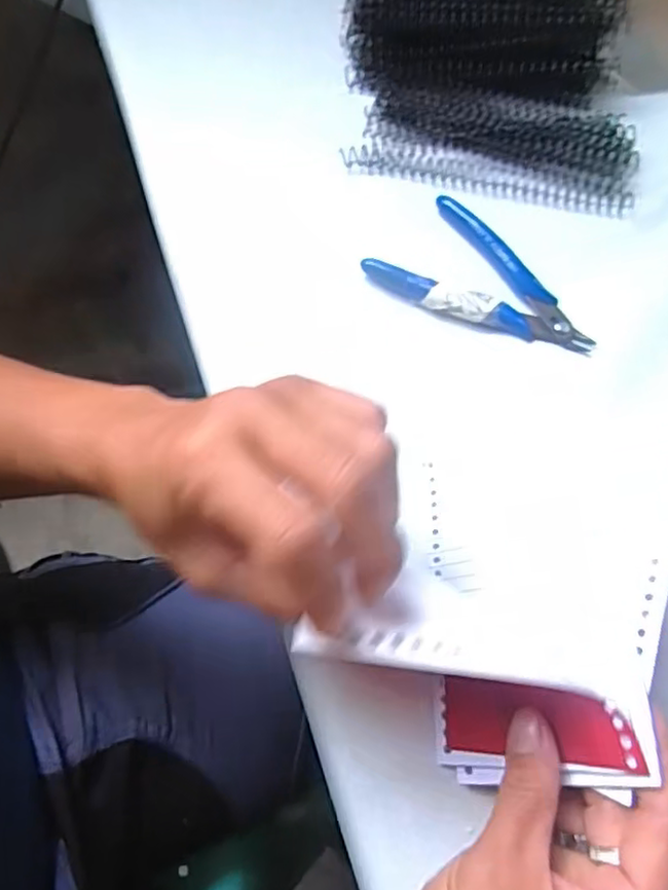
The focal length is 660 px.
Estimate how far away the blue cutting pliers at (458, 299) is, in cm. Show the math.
Edge pixels: (439, 214), (595, 343)
True span parallel to the image plane: about 10.8 cm
Span in pixels = sqrt((595 - 439)^2 + (343 - 214)^2) = 202 px
Depth = focal length * true span / span in pixels = 660 * 10.8 / 202 = 35.3 cm
